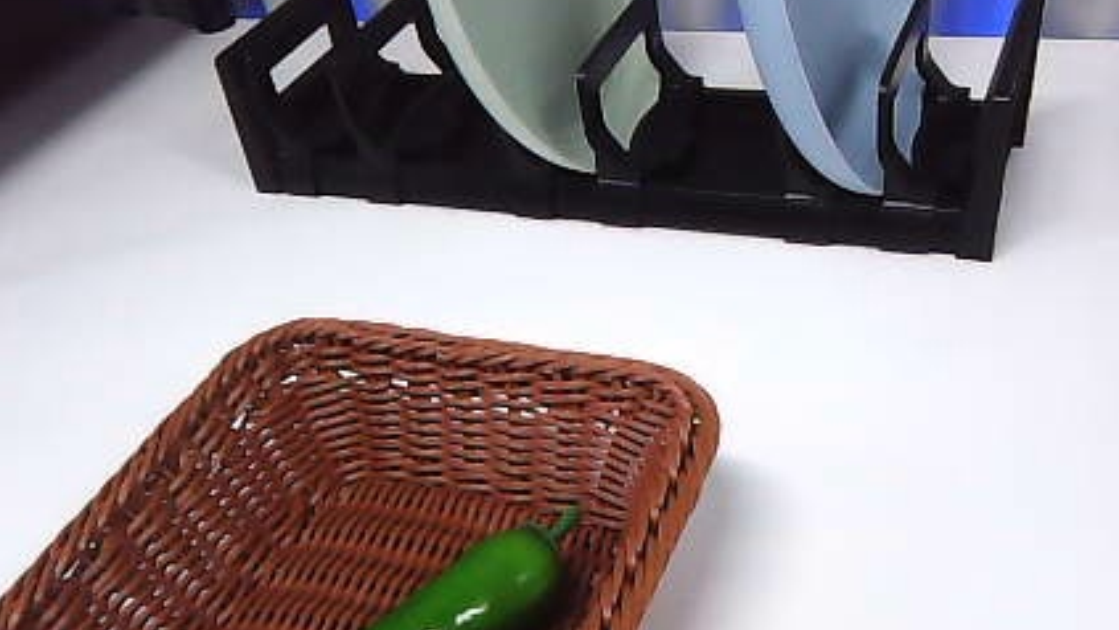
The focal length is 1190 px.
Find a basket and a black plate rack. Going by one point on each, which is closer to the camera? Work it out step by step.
Basket: at (334, 464), depth ≈ 47.7 cm
Black plate rack: at (363, 128), depth ≈ 66.8 cm
Comparison: 47.7 < 66.8
Closer to the camera: basket
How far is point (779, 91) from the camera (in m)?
0.495
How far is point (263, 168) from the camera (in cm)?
69.1
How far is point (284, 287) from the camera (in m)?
0.621
